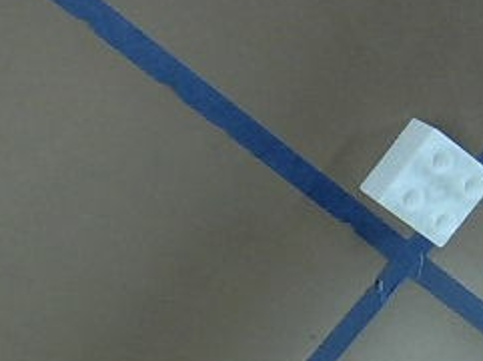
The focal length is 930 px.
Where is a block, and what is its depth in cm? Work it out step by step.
Location: (425, 181)
Endpoints: (388, 152), (470, 213)
Span in the image = sqrt((470 - 388)^2 + (213 - 152)^2) = 102 px
Actual span: about 3.6 cm
Depth = focal length * actual span / span in the image = 930 * 3.6 / 102 = 32.8 cm
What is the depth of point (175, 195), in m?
0.333
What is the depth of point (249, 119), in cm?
32.7
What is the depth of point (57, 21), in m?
0.306
